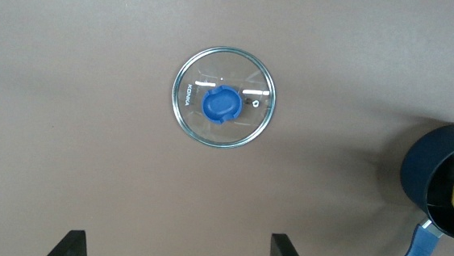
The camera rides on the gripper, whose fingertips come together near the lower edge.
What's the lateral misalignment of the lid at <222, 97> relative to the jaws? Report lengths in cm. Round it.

Something like 5 cm to the right.

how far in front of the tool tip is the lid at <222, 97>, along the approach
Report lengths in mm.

Approximately 328 mm.

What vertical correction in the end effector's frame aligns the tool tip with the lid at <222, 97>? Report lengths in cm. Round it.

It's 9 cm up.

